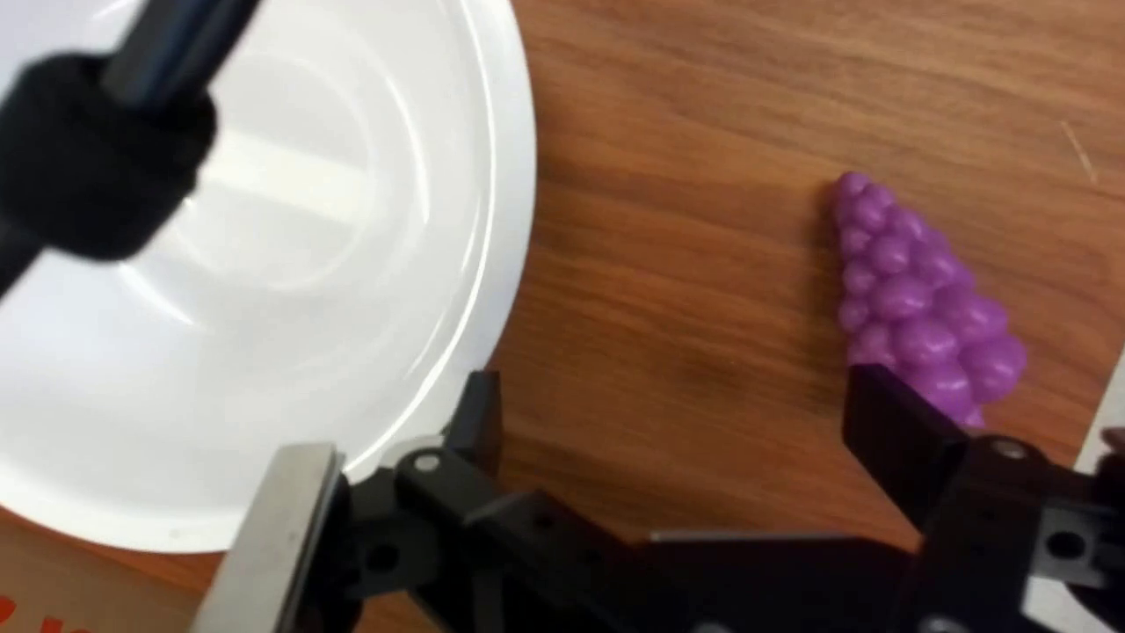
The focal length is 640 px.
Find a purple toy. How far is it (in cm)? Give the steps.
Pixel: (915, 299)
Edges: (840, 254), (1010, 392)
Apparent size = √((1010 − 840)² + (392 − 254)²) = 219 px
Physical size ≈ 5.8 cm
Distance from the camera = focal length × physical size / apparent size = 640 × 5.8 / 219 = 16.9 cm
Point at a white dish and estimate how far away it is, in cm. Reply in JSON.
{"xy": [507, 193], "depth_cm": 14.7}
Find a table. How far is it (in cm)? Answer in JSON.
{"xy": [667, 220], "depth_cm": 21.9}
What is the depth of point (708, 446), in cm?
22.7
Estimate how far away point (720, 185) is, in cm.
21.5
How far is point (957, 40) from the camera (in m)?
0.199
